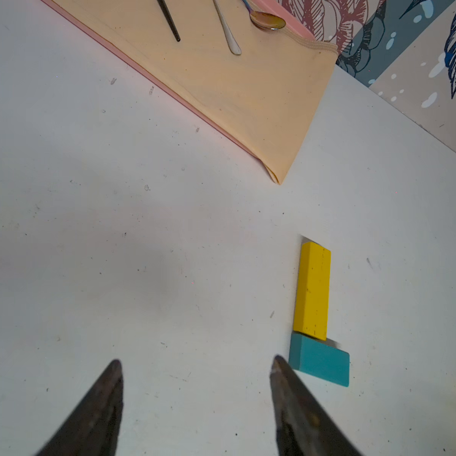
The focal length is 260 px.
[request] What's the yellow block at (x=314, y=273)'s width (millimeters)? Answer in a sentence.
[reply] Side to side, the width of the yellow block at (x=314, y=273) is about 33 millimeters.
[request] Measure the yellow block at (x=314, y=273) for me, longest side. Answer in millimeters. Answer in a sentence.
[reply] The span of the yellow block at (x=314, y=273) along its longest direction is 91 millimeters.
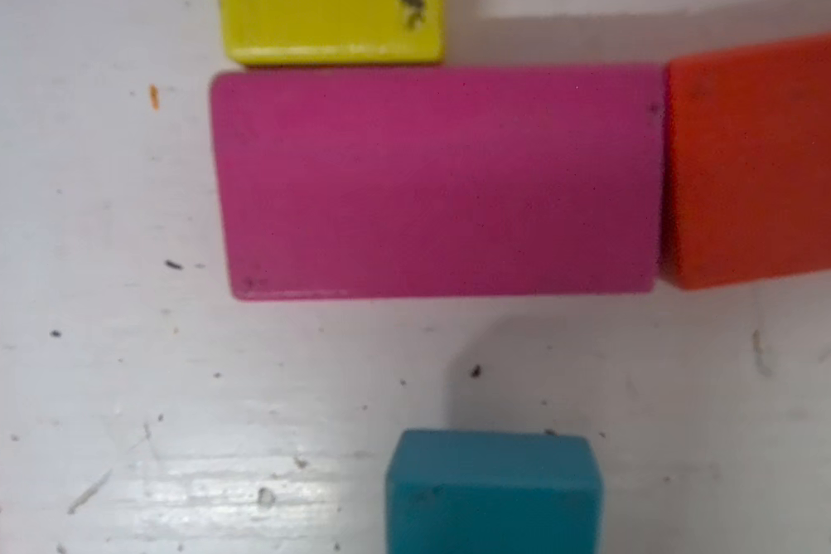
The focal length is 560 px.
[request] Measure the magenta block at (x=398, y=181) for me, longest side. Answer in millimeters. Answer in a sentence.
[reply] The span of the magenta block at (x=398, y=181) along its longest direction is 59 millimeters.
